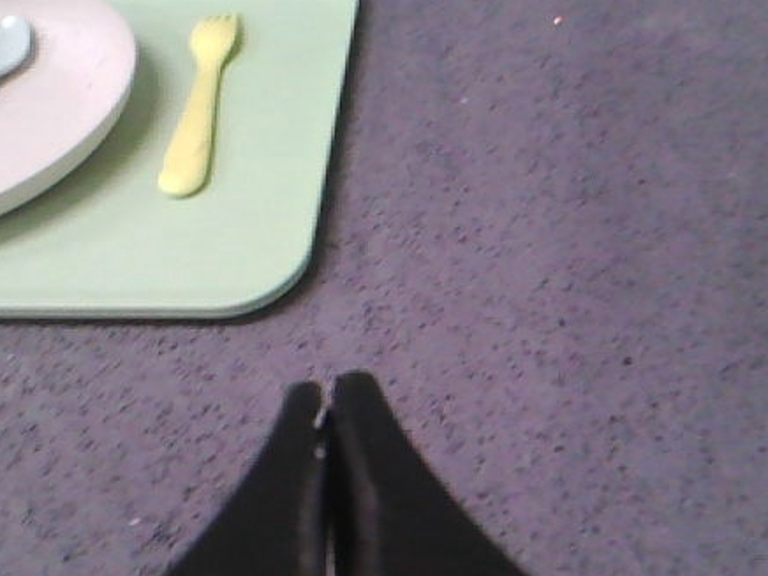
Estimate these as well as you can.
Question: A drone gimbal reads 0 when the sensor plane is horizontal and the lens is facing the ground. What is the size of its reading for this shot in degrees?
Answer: 42 deg.

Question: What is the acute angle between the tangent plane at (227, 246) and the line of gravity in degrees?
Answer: 88 deg.

